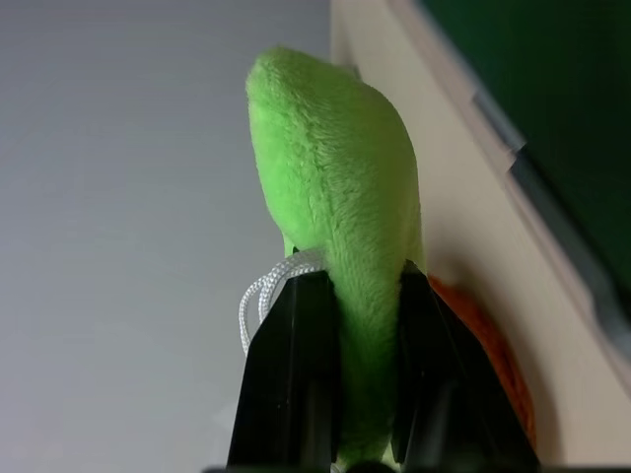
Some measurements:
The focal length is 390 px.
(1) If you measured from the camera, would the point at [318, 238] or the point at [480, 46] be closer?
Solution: point at [318, 238]
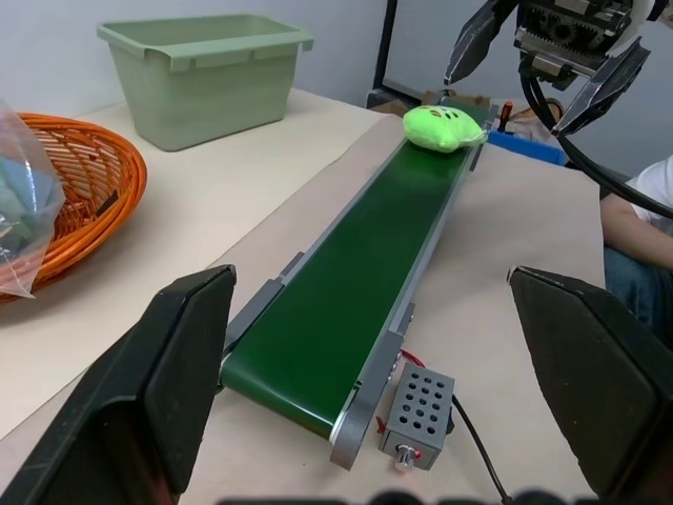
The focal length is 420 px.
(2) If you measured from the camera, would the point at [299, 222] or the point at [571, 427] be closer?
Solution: point at [571, 427]
